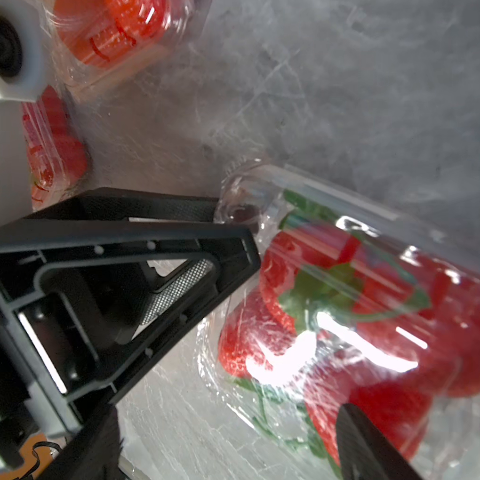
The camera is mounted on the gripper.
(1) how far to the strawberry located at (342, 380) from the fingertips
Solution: 3.9 cm
